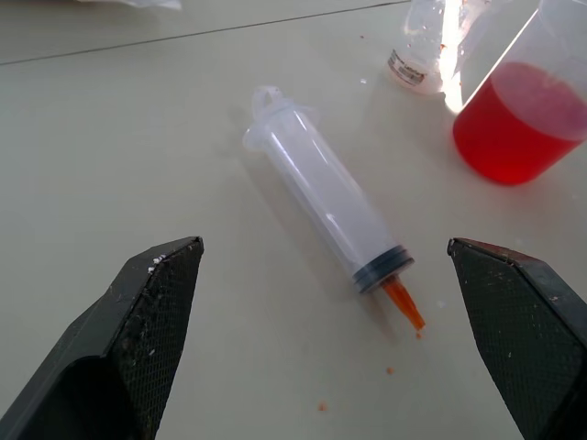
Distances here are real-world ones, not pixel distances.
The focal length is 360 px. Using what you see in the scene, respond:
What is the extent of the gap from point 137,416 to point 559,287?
80mm

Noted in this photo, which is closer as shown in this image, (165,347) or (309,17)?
(165,347)

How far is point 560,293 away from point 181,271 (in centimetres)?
7.7

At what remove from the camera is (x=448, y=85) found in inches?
13.83

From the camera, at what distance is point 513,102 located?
0.257 m

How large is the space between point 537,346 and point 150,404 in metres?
0.072

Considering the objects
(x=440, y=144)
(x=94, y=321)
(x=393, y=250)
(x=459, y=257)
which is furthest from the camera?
(x=440, y=144)

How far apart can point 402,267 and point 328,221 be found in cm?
4.7

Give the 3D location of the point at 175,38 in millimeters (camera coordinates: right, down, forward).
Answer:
(-97, -156, 301)

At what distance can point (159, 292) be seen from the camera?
7.1cm

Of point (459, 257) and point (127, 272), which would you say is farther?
point (459, 257)

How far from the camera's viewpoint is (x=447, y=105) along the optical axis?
34.0 centimetres

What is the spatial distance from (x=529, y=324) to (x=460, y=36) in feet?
1.041

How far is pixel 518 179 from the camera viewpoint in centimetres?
29.1

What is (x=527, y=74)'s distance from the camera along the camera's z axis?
0.247 m

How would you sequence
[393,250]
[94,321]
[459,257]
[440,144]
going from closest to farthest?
[94,321] < [459,257] < [393,250] < [440,144]

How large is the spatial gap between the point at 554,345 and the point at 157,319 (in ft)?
0.237

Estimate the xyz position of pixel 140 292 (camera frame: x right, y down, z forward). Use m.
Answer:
(-0.027, 0.013, 0.065)

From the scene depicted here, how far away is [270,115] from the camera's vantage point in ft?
0.773

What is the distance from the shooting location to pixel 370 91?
12.78 inches

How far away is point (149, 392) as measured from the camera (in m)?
0.066

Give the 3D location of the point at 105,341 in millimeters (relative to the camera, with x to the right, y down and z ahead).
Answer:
(-29, 19, 56)
